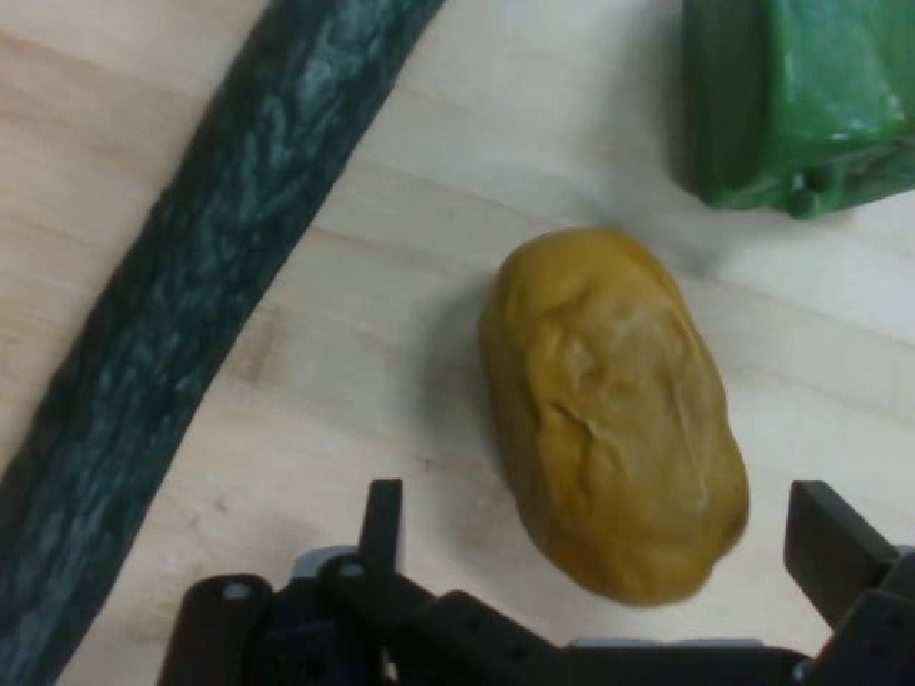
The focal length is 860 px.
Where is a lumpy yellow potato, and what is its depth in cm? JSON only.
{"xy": [624, 465], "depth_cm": 19.0}
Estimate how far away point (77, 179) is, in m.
0.237
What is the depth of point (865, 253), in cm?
25.8
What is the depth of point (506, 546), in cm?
24.0
